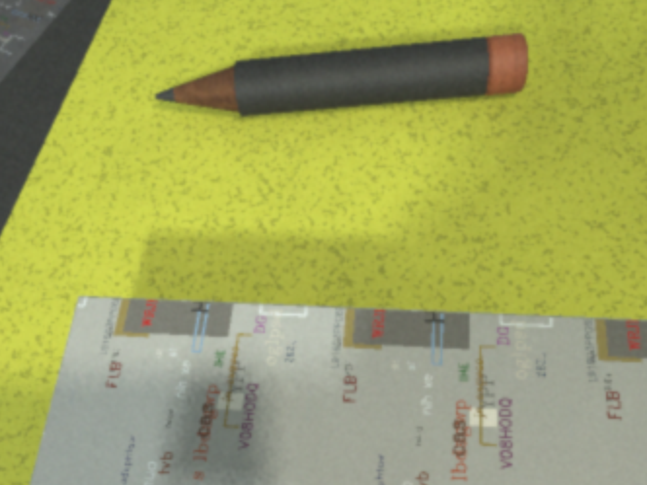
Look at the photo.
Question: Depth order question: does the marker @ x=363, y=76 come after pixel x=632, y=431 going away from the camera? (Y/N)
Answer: Y.

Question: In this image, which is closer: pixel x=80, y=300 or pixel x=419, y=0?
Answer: Pixel x=80, y=300.

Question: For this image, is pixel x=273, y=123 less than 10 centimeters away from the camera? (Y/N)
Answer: N.

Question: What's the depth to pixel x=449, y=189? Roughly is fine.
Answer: 23 centimeters.

